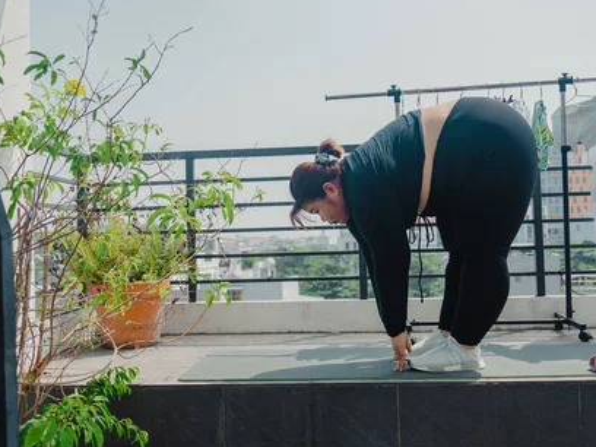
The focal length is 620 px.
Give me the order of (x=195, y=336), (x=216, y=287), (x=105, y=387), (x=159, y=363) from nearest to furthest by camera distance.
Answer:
(x=105, y=387) < (x=216, y=287) < (x=159, y=363) < (x=195, y=336)

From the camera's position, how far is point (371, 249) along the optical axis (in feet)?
7.17

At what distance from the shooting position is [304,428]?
7.29 feet

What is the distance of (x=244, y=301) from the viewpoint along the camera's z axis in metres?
3.79

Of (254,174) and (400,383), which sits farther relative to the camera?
(254,174)

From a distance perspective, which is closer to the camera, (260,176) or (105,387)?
(105,387)

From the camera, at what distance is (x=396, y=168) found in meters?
2.23

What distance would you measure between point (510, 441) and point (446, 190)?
902 millimetres

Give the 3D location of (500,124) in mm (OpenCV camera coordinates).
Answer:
(723, -352, 2180)

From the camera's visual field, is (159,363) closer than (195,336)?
Yes

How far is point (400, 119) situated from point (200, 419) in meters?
1.35

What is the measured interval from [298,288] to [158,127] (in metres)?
2.26

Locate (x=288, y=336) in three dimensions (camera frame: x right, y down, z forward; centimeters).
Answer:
(-5, 64, 352)

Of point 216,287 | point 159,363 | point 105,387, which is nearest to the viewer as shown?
point 105,387

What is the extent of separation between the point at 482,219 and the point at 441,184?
0.65 ft

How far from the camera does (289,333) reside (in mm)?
3642

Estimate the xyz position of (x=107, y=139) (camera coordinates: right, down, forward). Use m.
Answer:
(-0.58, -0.25, 1.87)

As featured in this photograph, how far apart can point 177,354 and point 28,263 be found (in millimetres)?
1148

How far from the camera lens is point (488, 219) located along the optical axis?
2.16 m

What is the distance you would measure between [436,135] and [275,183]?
1.76 meters

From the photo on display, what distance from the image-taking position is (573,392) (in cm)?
212

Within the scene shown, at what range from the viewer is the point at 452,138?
222 centimetres

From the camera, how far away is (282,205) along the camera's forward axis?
3924 millimetres
